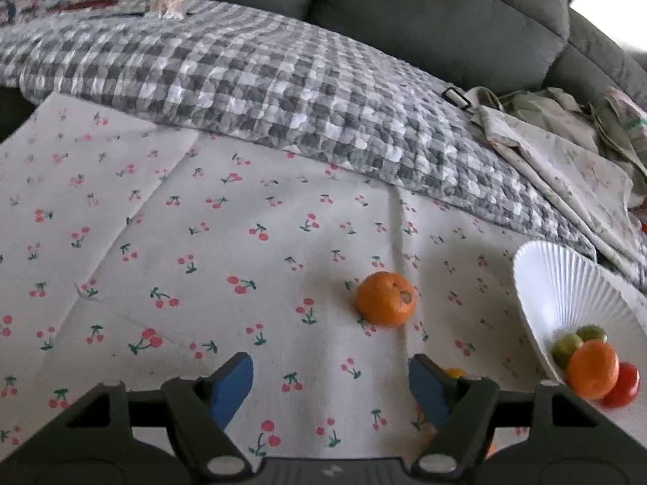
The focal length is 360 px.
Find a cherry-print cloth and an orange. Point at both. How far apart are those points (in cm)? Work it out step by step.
Cherry-print cloth: at (114, 246), depth ≈ 19.6 cm
Orange: at (385, 300), depth ≈ 20.9 cm
Gap across the image ≈ 17.1 cm
Depth gap = 20.9 − 19.6 = 1.3 cm
Distance = √(gap across the image² + depth gap²) = √(17.1² + 1.3²) = 17.1 cm
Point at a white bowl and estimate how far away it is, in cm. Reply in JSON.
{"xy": [565, 291], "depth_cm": 29.5}
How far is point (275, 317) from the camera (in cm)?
20.3
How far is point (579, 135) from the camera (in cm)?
53.1
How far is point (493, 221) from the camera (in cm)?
35.2
